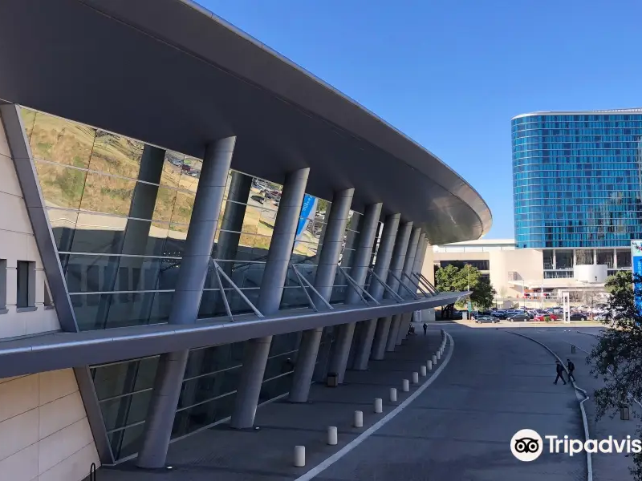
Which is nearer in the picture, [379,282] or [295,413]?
[295,413]

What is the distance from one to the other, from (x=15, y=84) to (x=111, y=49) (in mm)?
2201

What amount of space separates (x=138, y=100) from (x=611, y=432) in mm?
16302

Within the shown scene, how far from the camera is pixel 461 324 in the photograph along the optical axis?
234 feet

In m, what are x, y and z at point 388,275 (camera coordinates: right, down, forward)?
(4.09, 2.10, 39.95)

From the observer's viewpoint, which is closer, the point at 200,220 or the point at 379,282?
the point at 200,220

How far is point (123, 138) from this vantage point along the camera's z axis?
15257 millimetres

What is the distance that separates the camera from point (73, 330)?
13710 millimetres

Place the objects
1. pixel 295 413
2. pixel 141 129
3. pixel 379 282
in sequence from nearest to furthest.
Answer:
pixel 141 129, pixel 295 413, pixel 379 282

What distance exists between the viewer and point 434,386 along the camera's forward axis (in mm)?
28874

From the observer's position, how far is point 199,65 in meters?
11.3

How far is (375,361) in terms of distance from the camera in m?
38.2

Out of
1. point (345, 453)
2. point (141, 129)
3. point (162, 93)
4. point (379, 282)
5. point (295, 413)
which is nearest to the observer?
point (162, 93)

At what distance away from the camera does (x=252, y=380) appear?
20076mm

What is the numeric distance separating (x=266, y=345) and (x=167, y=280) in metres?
4.05

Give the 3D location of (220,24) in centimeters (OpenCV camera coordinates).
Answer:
(-159, -342, 1052)

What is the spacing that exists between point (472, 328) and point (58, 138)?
58.1m

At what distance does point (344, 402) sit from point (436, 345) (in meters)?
22.8

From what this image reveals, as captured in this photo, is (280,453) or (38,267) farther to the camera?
(280,453)

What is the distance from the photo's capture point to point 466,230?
1768 inches

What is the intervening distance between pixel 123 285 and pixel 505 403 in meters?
15.5

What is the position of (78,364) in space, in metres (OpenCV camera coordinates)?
(-3.87, 1.98, 10.63)

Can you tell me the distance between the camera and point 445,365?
36.3 meters
